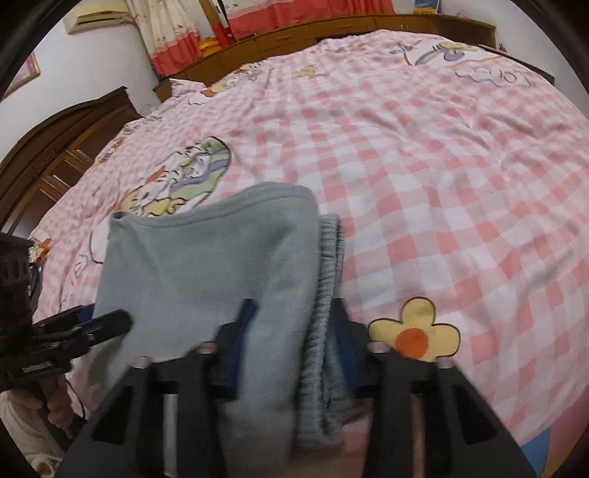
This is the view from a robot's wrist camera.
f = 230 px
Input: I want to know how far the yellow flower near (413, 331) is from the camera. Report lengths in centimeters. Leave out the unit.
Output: 9.5
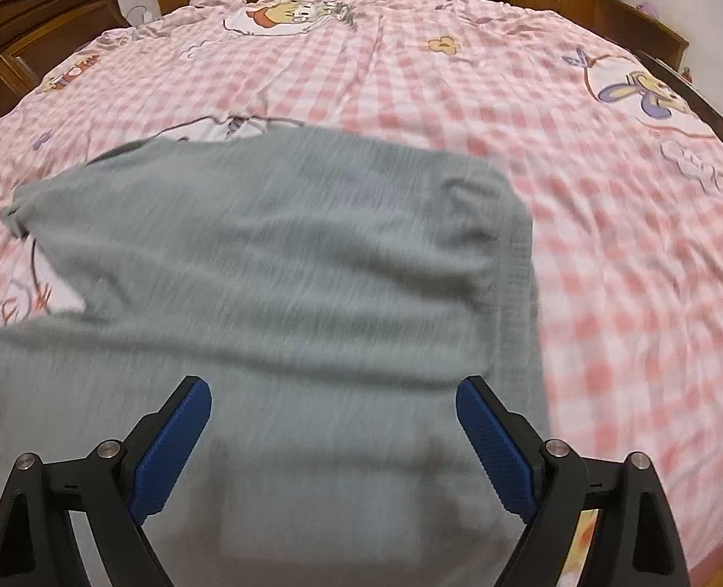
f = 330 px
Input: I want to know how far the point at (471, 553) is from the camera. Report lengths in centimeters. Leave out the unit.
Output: 10.8
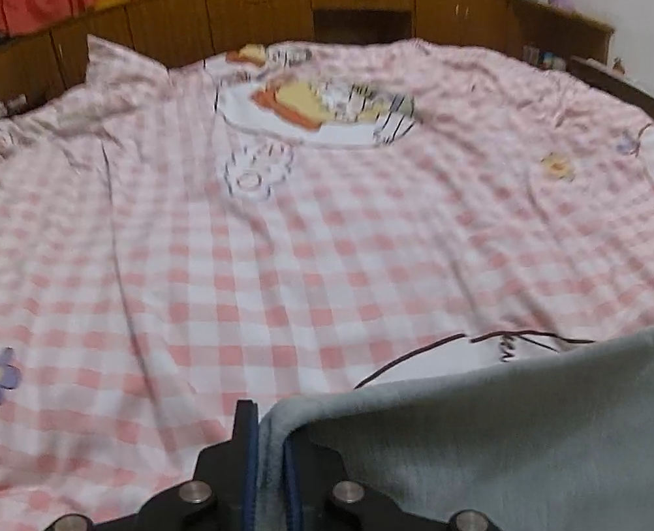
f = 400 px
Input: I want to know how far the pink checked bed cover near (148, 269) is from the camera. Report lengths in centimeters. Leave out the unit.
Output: 31.0
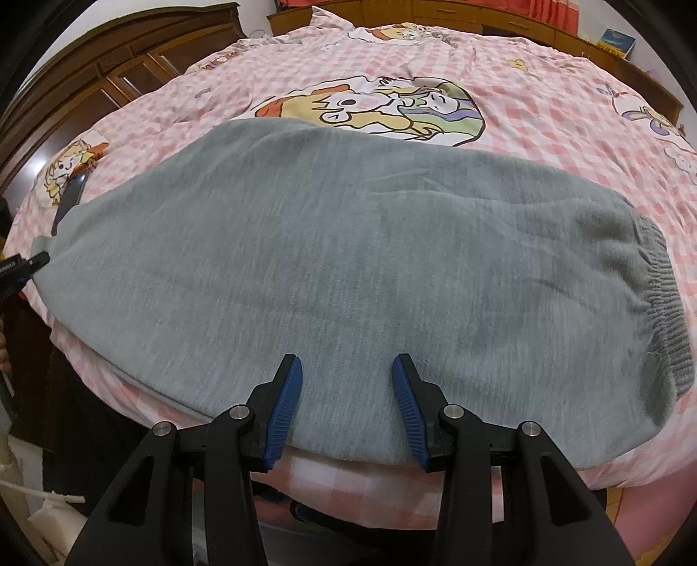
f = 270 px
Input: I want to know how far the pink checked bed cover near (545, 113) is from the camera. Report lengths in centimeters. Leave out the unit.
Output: 20.9
